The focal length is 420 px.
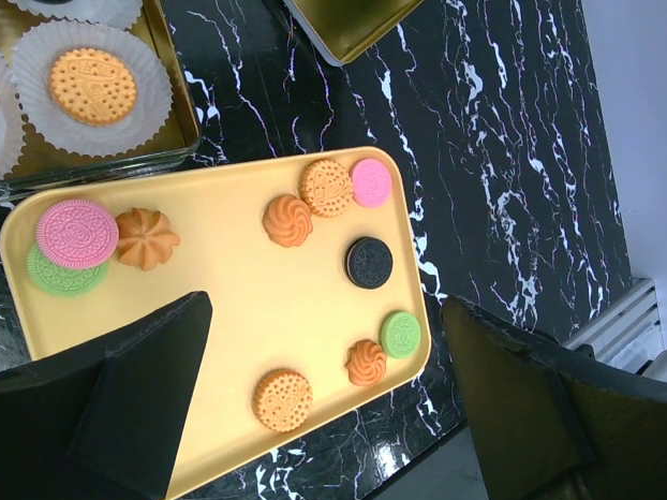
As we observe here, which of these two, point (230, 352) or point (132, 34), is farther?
point (230, 352)

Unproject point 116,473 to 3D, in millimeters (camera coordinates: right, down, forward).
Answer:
(-46, 47, 86)

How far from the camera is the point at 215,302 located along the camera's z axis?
1.029 feet

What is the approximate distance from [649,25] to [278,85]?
53.8 cm

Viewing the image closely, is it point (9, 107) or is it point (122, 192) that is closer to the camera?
point (9, 107)

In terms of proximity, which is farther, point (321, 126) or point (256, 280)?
point (321, 126)

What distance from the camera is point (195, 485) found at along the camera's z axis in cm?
29.3

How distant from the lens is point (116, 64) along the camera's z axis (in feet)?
0.878

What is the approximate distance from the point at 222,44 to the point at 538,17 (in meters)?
0.426

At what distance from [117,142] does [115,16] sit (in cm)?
8.3

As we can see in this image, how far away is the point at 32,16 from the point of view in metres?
0.251

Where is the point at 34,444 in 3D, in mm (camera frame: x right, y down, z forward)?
(-45, 30, 62)

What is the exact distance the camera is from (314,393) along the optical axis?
355mm

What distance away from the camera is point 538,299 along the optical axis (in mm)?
519

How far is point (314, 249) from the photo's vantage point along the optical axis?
35.6 cm

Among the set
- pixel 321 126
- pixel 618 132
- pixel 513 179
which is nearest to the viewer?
pixel 321 126

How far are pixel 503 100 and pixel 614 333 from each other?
0.386 metres

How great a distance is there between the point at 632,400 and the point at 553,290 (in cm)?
53.2

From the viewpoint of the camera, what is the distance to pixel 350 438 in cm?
37.6

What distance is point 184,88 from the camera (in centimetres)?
26.4

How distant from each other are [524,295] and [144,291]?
0.423 m

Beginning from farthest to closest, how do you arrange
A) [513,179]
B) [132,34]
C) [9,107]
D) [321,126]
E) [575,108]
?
[575,108] > [513,179] > [321,126] > [132,34] > [9,107]

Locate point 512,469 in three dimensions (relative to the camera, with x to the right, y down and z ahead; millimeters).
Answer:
(41, 50, 95)
